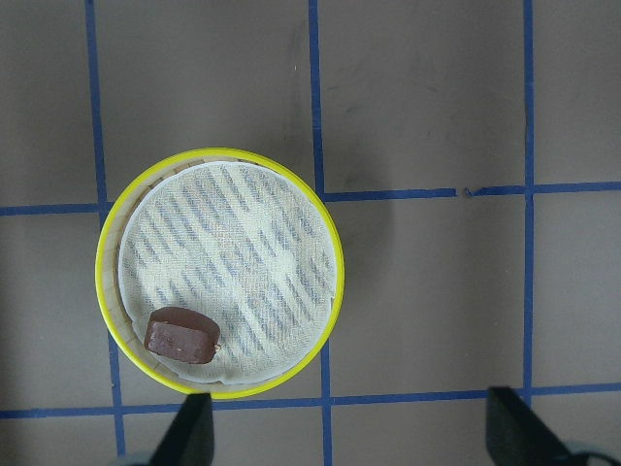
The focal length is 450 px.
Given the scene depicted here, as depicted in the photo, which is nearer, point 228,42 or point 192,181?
point 192,181

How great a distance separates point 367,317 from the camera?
0.52 m

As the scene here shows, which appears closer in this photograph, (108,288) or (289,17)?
(108,288)

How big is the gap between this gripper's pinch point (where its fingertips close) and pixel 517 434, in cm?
5.8

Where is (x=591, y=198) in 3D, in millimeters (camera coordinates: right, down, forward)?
(314, -36, 510)

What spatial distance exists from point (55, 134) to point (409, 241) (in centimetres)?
41.5

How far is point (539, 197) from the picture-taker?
510 mm

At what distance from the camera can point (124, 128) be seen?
0.50 m

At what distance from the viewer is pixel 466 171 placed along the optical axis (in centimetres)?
50.7

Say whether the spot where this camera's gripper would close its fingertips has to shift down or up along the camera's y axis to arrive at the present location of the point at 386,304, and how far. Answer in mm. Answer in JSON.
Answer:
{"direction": "down", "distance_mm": 26}

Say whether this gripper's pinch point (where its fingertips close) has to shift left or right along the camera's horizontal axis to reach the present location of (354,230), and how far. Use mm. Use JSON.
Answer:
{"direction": "right", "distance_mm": 33}

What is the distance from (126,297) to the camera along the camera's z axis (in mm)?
426

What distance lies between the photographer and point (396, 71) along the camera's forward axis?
0.50 metres

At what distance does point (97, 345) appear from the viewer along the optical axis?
20.45 inches

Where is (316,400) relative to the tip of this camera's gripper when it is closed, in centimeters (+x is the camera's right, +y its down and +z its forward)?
(-1.0, 14.1, 36.9)

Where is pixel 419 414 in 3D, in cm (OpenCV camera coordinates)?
(12.3, 21.9, 53.2)

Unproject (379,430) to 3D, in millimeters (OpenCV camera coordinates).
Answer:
(76, 239, 533)

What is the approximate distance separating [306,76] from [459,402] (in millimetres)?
418

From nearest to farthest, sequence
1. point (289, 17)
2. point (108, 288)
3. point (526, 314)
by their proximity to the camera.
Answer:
point (108, 288), point (289, 17), point (526, 314)

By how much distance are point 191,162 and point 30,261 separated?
25.9 centimetres

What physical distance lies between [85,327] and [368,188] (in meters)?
0.36

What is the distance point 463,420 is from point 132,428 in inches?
15.47

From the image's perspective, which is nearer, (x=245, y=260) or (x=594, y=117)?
(x=245, y=260)

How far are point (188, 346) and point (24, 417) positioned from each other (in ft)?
0.89

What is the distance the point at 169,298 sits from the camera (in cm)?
43.0

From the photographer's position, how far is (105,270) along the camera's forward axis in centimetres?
41.2

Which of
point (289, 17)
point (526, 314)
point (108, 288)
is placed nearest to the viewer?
point (108, 288)
